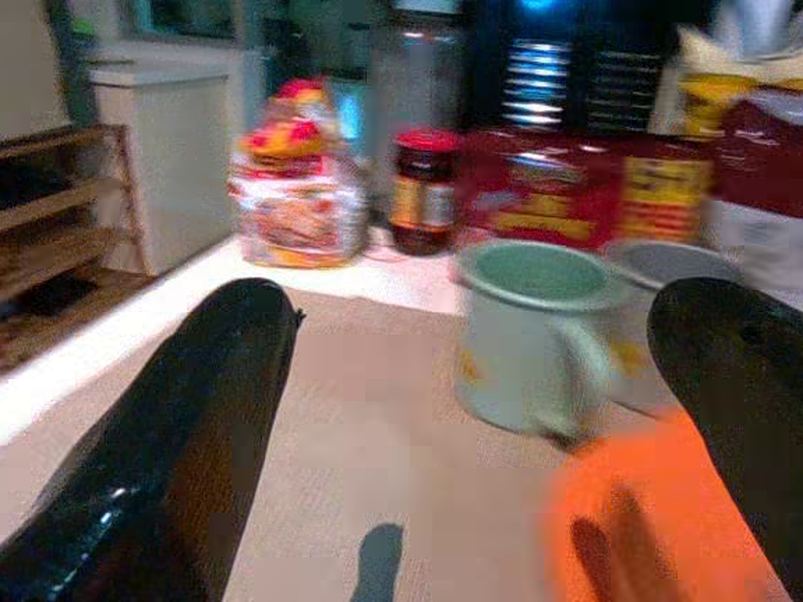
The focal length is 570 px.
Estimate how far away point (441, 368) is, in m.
0.345
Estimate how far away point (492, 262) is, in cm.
32.0
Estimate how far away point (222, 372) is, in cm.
6.9
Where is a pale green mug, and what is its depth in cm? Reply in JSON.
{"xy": [536, 365], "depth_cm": 27.4}
